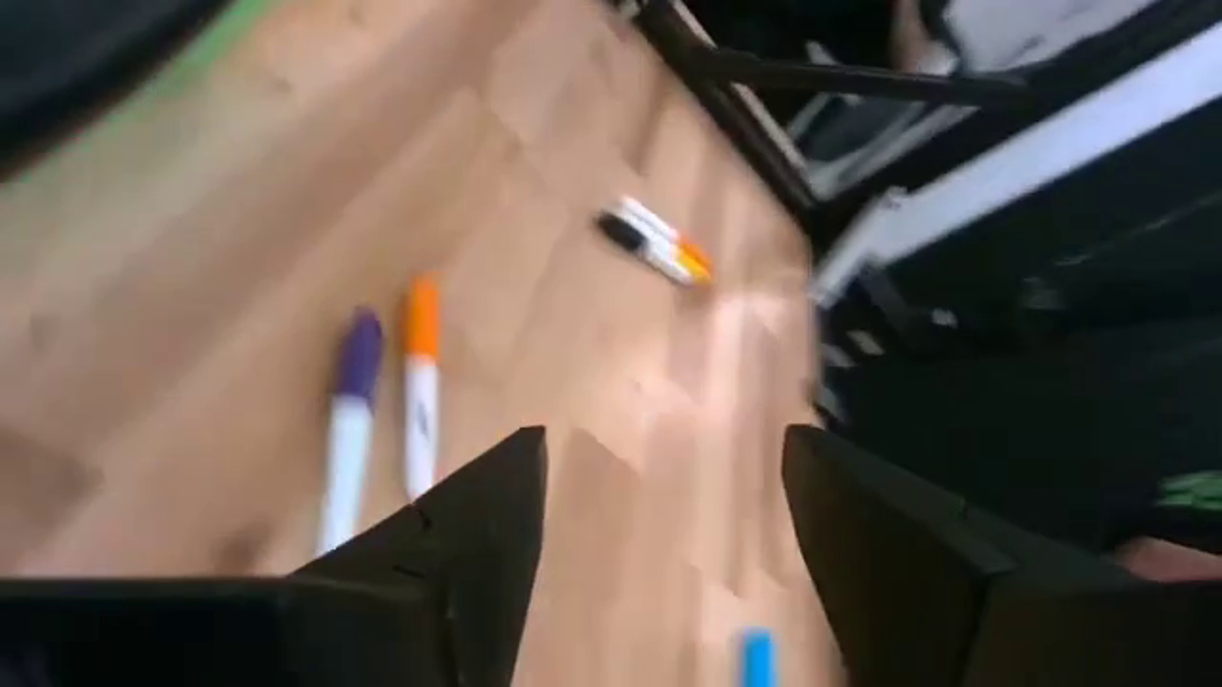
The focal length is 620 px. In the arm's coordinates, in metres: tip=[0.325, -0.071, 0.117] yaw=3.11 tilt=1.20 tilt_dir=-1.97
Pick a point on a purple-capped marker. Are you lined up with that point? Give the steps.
Purple-capped marker: at (350, 436)
Spot straight below the gripper: (345, 622)
Offset right in the picture ≈ -0.020 m
Offset up in the picture ≈ 0.049 m
Picture right, in the arm's axes = (cos(yaw), sin(yaw)) = (cos(3.11), sin(3.11)) = (-1.000, 0.032)
Picture up, in the arm's axes = (-sin(yaw), cos(yaw)) = (-0.032, -1.000)
Move = offset right · picture right + offset up · picture up = -0.020 · (-1.000, 0.032) + 0.049 · (-0.032, -1.000) = (0.018, -0.050) m
Target = tip + move = (0.325, -0.071) + (0.018, -0.050) = (0.343, -0.121) m
Length of the move = √(0.018² + (-0.050)²) = 0.053 m
Lined up (within 0.02 m)? 0.053 ≥ 0.02, so no
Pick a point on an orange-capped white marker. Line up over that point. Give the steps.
Orange-capped white marker: at (422, 308)
Spot straight below the gripper: (345, 622)
Offset right in the picture ≈ -0.010 m, ignoring height (the point only appears right of the landing spot because of the viewpoint)
Offset up in the picture ≈ 0.111 m
Picture right, in the arm's axes = (cos(yaw), sin(yaw)) = (cos(3.11), sin(3.11)) = (-1.000, 0.032)
Picture up, in the arm's axes = (-sin(yaw), cos(yaw)) = (-0.032, -1.000)
Move = offset right · picture right + offset up · picture up = -0.010 · (-1.000, 0.032) + 0.111 · (-0.032, -1.000) = (0.006, -0.111) m
Target = tip + move = (0.325, -0.071) + (0.006, -0.111) = (0.331, -0.182) m
Length of the move = √(0.006² + (-0.111)²) = 0.111 m
Lined up before moving (within 0.02 m)? 0.111 ≥ 0.02, so no
